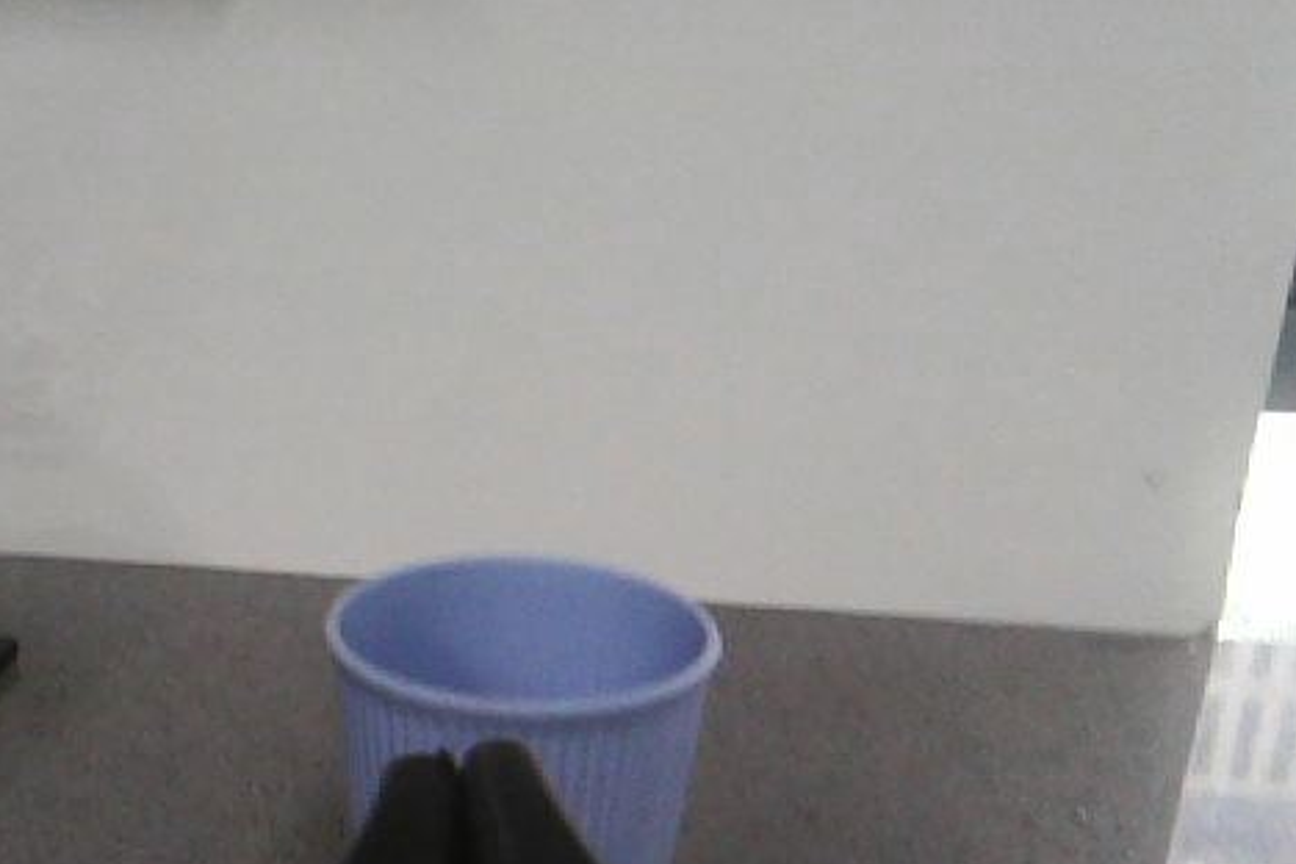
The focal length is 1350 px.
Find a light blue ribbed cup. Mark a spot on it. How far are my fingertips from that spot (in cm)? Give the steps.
Where the fingertips would meet: at (472, 848), depth: about 11.7 cm
Light blue ribbed cup: at (574, 660), depth: about 30.1 cm
Forward = object depth - fingertip depth = 30.1 - 11.7 = 18.4 cm
Right of the fingertips: about 2.4 cm
Down from the fingertips: about 0.8 cm
Distance = sqrt(forward^2 + right^2 + down^2) = sqrt(18.4^2 + 2.4^2 + 0.8^2) = 18.6 cm
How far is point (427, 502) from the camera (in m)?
0.577
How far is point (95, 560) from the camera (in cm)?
59.5
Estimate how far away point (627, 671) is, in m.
0.291
